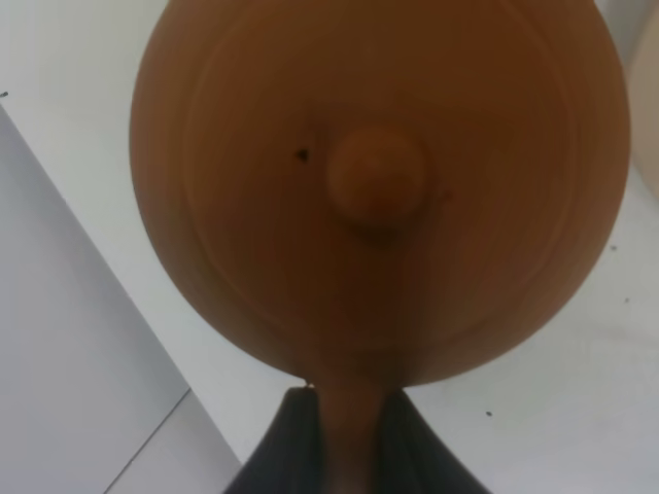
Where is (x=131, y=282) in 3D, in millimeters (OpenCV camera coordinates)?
(-112, 22, 357)

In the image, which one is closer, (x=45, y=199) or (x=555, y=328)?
(x=555, y=328)

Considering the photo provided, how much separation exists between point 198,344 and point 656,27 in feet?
0.930

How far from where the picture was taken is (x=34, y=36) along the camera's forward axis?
0.872ft

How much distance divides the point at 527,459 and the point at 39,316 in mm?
286

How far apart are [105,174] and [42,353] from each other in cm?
14.1

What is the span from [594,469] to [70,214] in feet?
0.989

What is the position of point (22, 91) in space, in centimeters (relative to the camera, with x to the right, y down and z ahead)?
(-14.2, -7.2, 29.5)

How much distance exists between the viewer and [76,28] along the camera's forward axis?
0.825 ft

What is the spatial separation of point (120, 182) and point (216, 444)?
0.747 ft

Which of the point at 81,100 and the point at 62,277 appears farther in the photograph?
the point at 62,277

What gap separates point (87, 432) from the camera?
414 mm

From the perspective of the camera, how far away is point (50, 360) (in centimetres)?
38.7

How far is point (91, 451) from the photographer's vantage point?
1.377ft

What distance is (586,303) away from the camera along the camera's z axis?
232 mm

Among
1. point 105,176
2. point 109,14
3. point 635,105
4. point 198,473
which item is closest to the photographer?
point 635,105

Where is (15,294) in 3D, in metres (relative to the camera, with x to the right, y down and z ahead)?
(-0.179, 0.029, 0.363)

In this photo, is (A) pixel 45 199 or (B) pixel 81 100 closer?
(B) pixel 81 100

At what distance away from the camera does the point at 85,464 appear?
0.418m

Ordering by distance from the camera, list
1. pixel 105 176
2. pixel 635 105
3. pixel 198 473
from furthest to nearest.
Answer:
pixel 198 473, pixel 105 176, pixel 635 105

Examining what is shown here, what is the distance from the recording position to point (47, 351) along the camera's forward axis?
0.385m

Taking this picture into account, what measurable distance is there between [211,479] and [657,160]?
15.59 inches

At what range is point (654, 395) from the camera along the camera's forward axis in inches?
9.79
